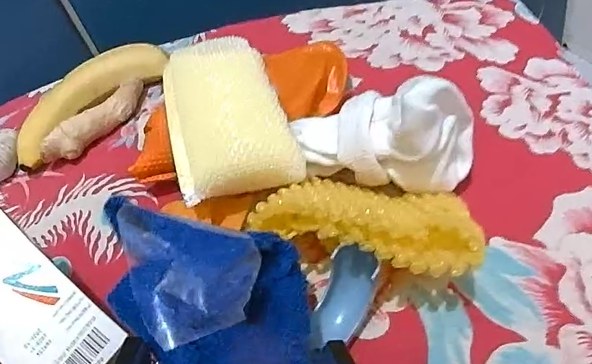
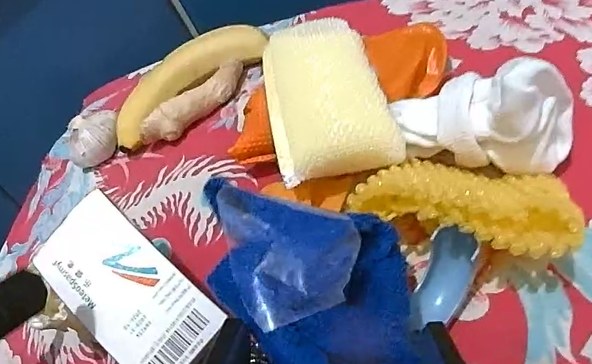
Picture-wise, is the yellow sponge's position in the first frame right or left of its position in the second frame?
Left
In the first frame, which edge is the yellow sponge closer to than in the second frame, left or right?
Left
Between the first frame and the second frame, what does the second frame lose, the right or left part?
Right
